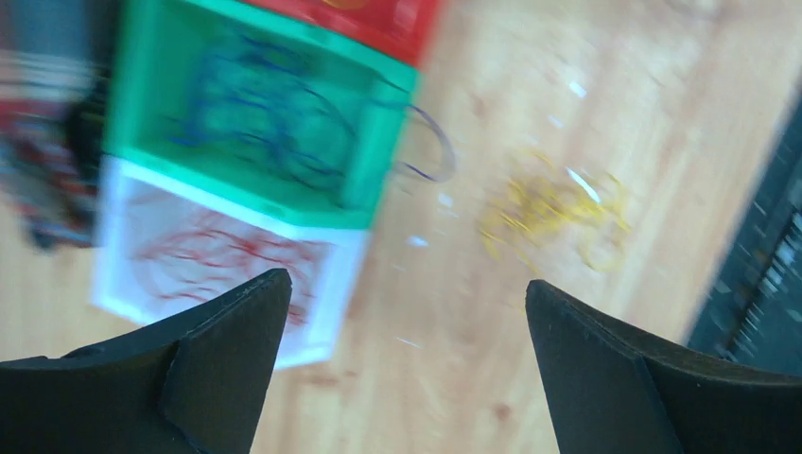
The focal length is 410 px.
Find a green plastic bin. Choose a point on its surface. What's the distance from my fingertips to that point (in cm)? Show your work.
Where the fingertips would meet: at (406, 282), depth ≈ 14.9 cm
Green plastic bin: at (376, 84), depth ≈ 27.7 cm
Ahead = object depth - fingertip depth = 27.7 - 14.9 = 12.8 cm
Right of the fingertips ≈ -2.1 cm
Down from the fingertips ≈ -11.8 cm
Distance = √(ahead² + right² + down²) = √(12.8² + (-2.1)² + (-11.8)²) = 17.5 cm
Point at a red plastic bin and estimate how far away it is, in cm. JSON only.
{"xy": [391, 24], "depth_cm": 25.4}
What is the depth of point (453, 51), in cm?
30.2
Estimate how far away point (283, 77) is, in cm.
32.1
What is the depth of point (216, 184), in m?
0.272
